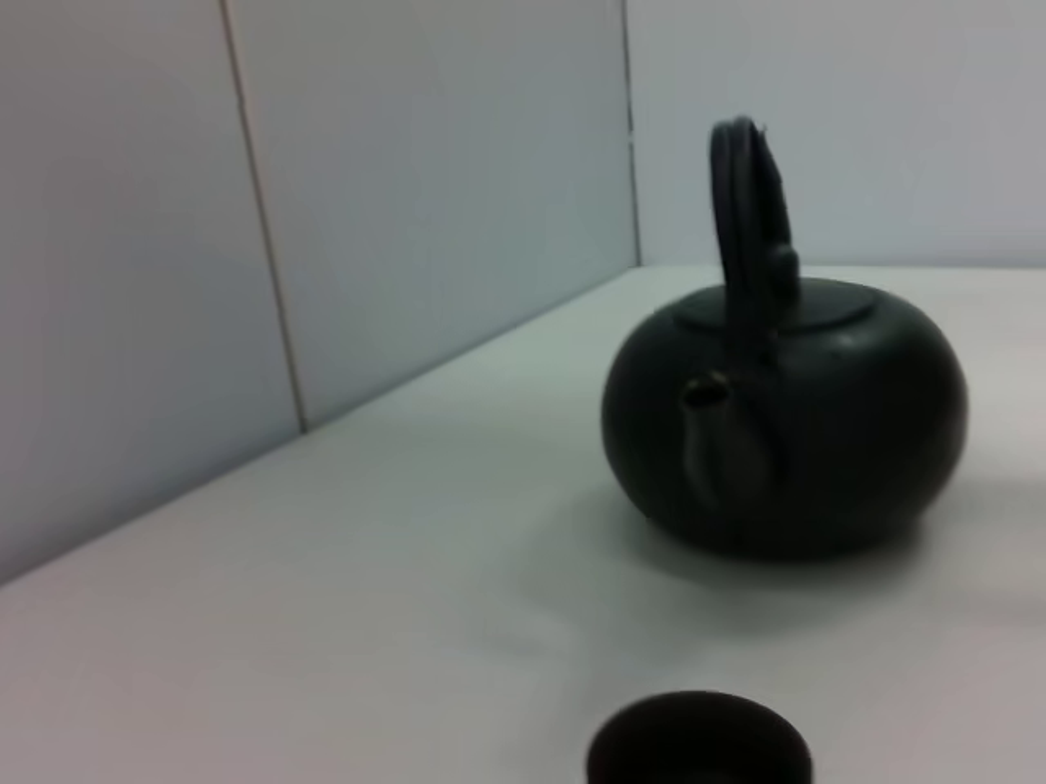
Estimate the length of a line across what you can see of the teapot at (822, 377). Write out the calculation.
True size ≈ 11.6 cm
Edges: (661, 308), (964, 439)
Size in pixels = √((964 - 661)² + (439 - 308)²) = 330 px
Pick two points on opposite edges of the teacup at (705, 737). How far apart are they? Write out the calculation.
True size ≈ 4.5 cm
Edges: (595, 737), (801, 737)
Size in pixels = 801 - 595 = 206 px
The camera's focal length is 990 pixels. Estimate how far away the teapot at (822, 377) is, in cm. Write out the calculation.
Depth = focal length · true size / size in pixels = 990 · 11.6 / 330 = 34.8 cm
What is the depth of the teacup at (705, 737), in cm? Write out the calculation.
Depth = focal length · true size / size in pixels = 990 · 4.5 / 206 = 21.6 cm
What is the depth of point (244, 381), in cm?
52.5
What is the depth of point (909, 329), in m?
0.346
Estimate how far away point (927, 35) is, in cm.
66.4
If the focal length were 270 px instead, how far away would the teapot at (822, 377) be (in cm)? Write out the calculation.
Depth = focal length · true size / size in pixels = 270 · 11.6 / 330 = 9.5 cm
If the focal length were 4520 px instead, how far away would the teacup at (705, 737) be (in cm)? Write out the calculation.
Depth = focal length · true size / size in pixels = 4520 · 4.5 / 206 = 98.7 cm
